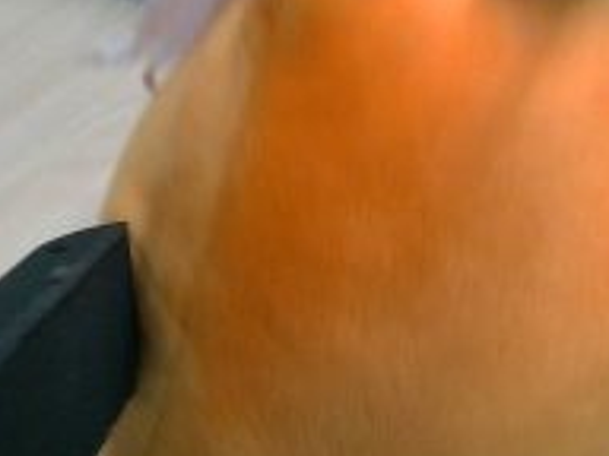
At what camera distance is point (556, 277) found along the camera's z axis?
0.243 ft

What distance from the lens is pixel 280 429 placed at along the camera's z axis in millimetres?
77

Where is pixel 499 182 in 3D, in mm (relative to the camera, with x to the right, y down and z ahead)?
(22, -5, 76)

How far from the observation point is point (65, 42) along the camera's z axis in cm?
27.2

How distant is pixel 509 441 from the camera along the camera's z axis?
0.074 m

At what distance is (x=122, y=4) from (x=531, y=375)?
0.862 feet

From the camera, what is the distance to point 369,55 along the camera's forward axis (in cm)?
7.2

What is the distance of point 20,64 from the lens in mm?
262

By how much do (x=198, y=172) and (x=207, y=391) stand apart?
0.025 m

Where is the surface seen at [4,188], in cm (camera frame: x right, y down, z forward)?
(-9.3, -1.3, 22.3)

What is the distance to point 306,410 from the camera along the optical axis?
76mm

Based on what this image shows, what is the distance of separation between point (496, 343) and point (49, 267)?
50mm

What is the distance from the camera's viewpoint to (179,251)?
8.4cm

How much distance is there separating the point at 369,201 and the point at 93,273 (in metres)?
0.032

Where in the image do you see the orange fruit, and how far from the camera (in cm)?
(401, 273), 7.2 cm
